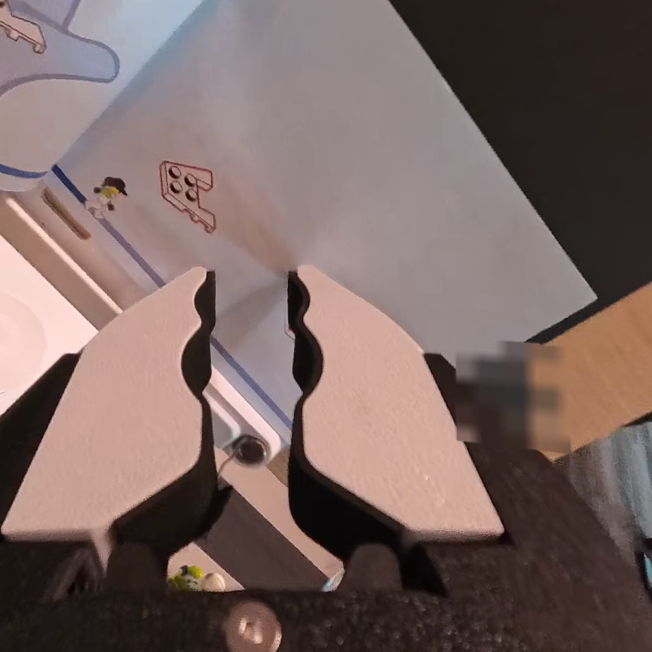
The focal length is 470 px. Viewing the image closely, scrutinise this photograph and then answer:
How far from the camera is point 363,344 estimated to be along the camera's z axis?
10.0 cm

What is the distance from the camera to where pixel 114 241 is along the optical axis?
12.9cm

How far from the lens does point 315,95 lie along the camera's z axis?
0.388ft

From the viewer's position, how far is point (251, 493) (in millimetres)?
352

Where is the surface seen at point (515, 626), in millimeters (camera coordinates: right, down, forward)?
(21, 34, 59)

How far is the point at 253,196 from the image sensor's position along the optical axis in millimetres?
128

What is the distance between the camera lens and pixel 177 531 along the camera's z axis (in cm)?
7.1

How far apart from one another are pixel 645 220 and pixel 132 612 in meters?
0.150

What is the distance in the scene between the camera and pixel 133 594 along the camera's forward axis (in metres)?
0.051

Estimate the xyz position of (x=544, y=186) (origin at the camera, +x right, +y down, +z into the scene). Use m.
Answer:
(0.056, -0.038, 0.133)

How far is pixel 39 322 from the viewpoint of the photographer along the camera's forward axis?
0.263 meters

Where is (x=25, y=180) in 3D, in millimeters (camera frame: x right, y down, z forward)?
(-86, -42, 119)

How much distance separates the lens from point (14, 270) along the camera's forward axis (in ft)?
0.875
